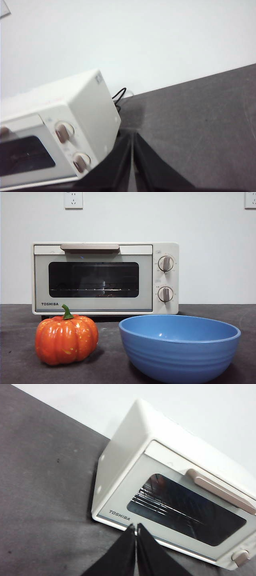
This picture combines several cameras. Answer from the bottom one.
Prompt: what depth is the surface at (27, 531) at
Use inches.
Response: 11.8 in

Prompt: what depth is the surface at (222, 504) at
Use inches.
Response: 13.6 in

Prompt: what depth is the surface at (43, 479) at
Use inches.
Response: 15.7 in

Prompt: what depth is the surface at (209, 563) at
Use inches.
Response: 19.5 in

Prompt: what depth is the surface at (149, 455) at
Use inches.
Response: 11.3 in

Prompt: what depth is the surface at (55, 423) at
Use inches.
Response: 23.2 in

